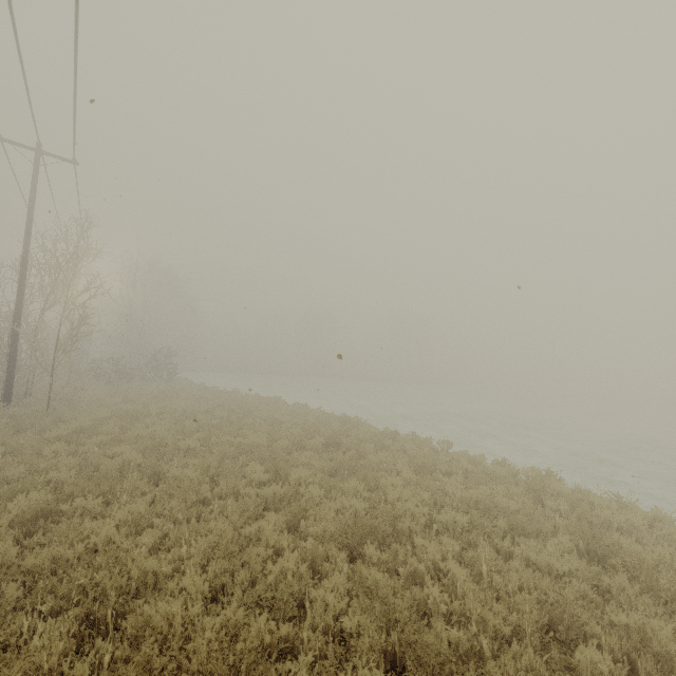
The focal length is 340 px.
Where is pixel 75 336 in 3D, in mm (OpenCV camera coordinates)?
(-11345, -68, 14609)

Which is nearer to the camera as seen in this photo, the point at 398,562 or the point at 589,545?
the point at 398,562

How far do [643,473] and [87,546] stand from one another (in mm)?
17223

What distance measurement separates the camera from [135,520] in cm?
584

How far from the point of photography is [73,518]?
5.79 meters

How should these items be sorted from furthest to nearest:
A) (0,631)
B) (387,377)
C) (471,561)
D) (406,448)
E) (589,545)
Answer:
(387,377) → (406,448) → (589,545) → (471,561) → (0,631)

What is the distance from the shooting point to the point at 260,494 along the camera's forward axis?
7.68 m

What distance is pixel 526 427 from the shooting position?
21734mm

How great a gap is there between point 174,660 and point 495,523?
19.4ft

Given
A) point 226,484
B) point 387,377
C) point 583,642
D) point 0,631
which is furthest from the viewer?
point 387,377

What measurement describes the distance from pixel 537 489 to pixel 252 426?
9860 mm

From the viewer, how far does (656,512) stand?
7695 mm

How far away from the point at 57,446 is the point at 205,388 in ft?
59.5

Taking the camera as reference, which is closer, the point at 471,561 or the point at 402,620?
the point at 402,620

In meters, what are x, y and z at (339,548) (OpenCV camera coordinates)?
(0.03, 3.76, 6.03)

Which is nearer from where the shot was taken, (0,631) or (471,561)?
(0,631)

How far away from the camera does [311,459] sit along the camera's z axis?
1036 cm

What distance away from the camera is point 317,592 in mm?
4402

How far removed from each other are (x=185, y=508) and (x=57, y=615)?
240 cm

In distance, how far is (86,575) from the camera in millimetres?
4277

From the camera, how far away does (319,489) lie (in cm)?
732

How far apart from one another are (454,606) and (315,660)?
6.06 feet

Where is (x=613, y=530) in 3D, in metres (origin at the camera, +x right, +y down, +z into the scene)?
(5.44, 3.81, 6.68)
